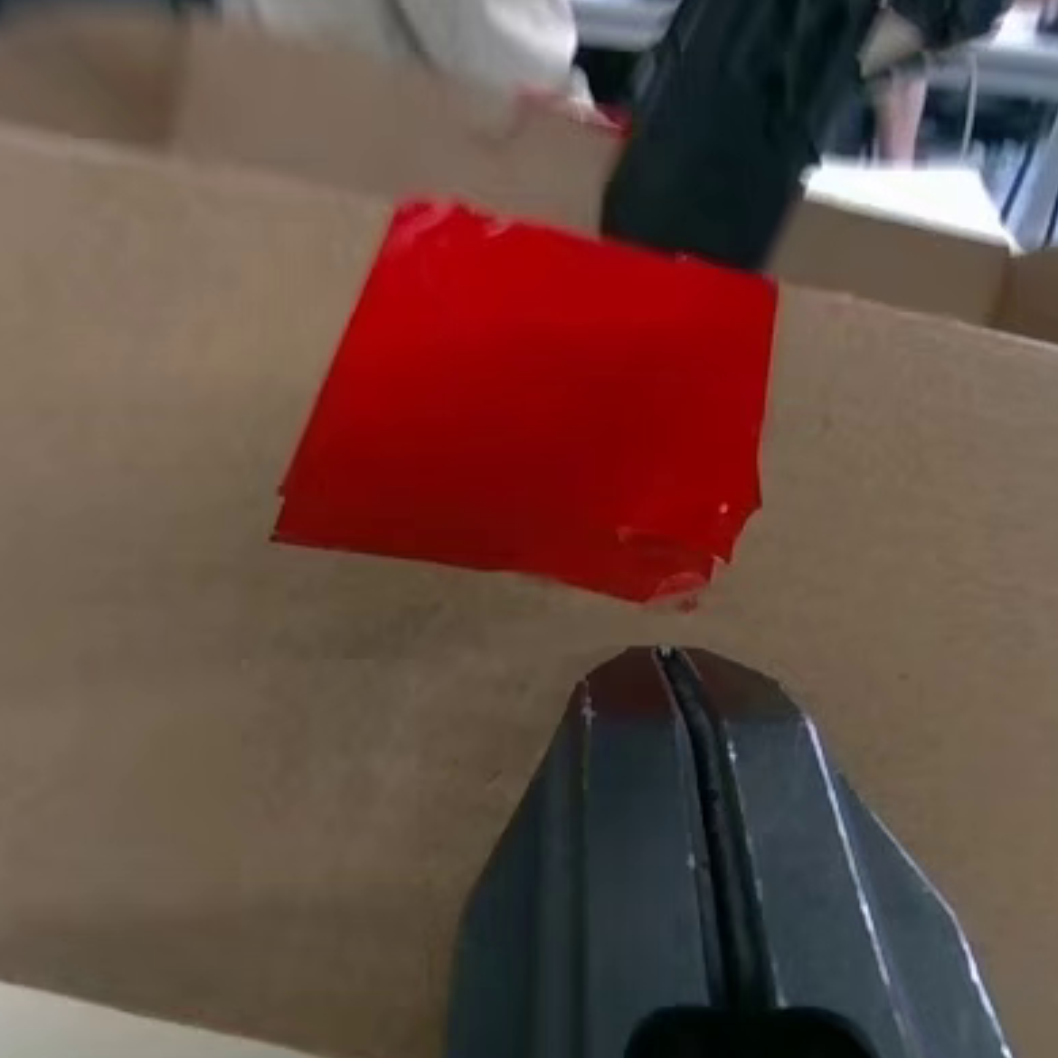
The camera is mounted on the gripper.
Is the thin red tape strip more than 1 inch wide, edge to edge? Write 1 for yes and 0 for no. Answer: 1
Checking: how far is the box seen at (x=66, y=736) from the thin red tape strip seen at (x=543, y=397), in inches? Answer: Best guess: 2.3 inches.
